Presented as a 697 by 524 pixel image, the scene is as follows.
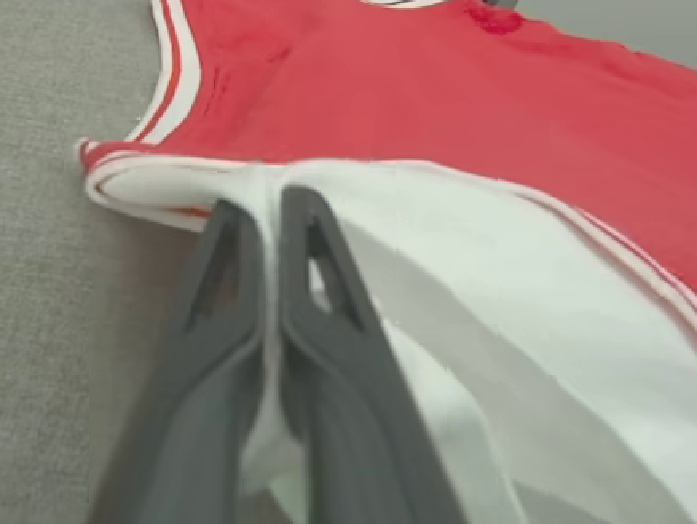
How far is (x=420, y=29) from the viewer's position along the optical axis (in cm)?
35.8

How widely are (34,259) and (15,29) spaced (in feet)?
0.419

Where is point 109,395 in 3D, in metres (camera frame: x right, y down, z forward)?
(-0.057, 0.032, 0.189)

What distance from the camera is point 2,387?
183mm

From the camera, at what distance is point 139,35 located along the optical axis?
12.25 inches

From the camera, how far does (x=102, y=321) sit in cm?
20.2

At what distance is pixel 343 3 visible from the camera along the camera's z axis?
1.167 feet

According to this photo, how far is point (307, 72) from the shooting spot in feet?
0.950

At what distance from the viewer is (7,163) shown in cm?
23.2

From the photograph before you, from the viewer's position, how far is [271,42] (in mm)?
315

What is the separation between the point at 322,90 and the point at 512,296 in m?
0.157

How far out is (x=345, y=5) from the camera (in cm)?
35.2

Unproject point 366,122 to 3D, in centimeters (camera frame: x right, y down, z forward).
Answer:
(0.6, -4.8, 26.6)

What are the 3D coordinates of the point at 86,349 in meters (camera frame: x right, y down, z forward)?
(-0.065, 0.022, 0.196)
